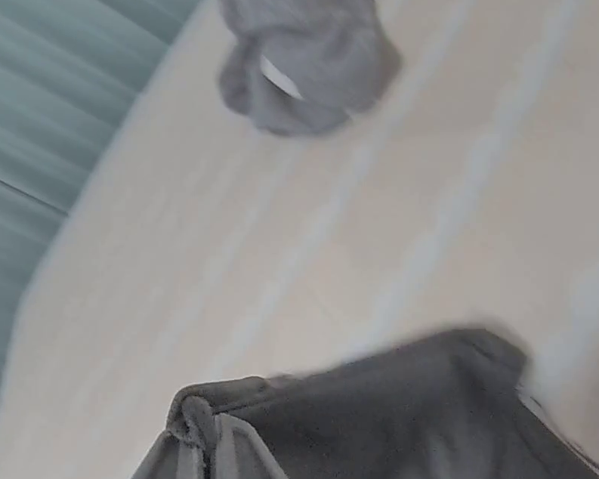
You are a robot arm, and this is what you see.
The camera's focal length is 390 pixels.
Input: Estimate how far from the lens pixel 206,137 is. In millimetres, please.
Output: Close to 476 millimetres.
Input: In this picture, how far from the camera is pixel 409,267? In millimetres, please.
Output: I'd estimate 199 millimetres.
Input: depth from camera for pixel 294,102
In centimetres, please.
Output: 30.9 centimetres.
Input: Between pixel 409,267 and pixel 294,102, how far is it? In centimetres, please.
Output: Just about 17.5 centimetres.
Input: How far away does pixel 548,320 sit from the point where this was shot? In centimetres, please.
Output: It's about 14.4 centimetres away.
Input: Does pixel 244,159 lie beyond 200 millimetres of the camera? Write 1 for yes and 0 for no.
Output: 1
